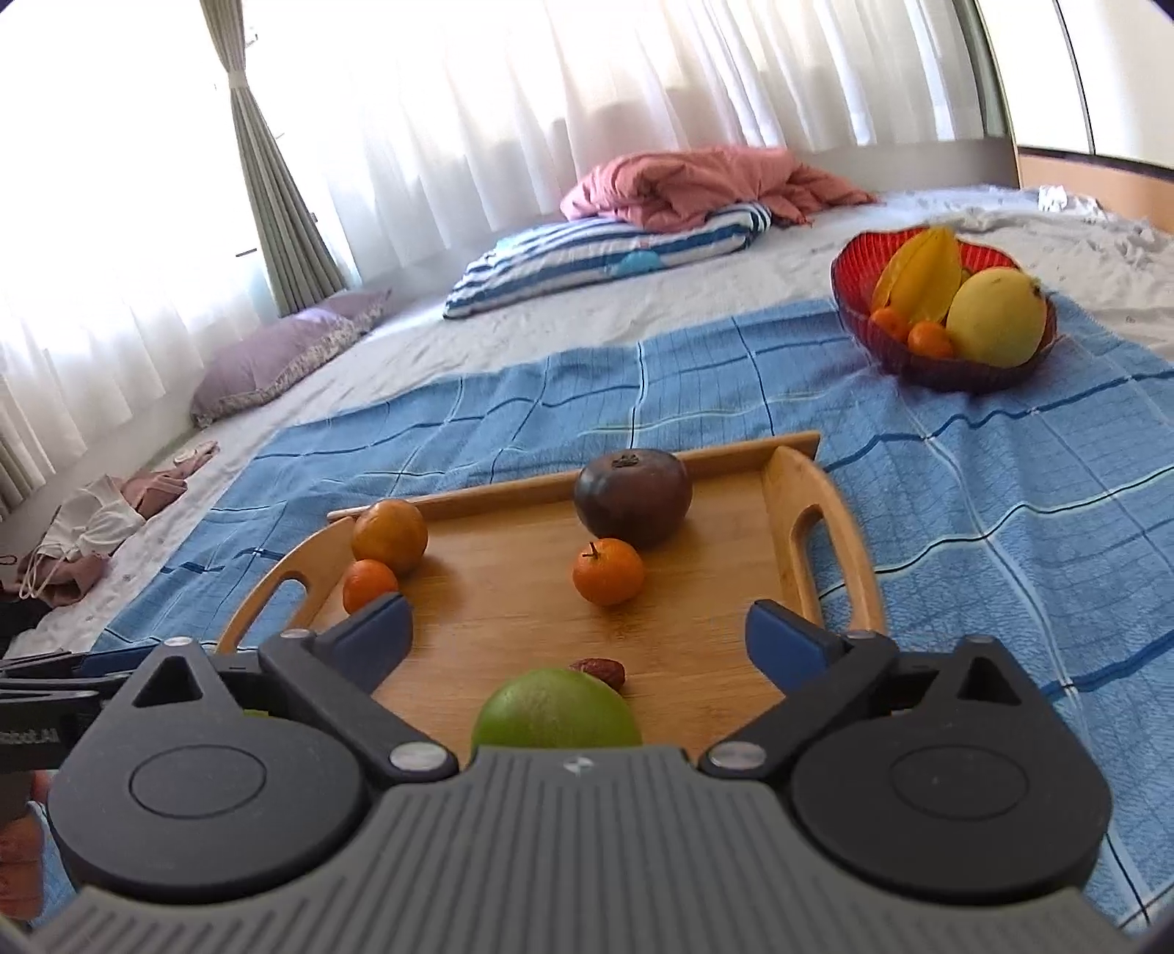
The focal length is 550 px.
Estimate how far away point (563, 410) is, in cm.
52.4
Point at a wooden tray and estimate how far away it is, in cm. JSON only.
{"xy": [491, 594], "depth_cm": 30.9}
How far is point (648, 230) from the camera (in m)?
1.010
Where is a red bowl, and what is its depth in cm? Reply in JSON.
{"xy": [858, 266], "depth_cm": 44.3}
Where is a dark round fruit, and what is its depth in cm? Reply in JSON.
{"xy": [629, 494], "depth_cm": 28.7}
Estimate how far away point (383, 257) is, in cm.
163.4
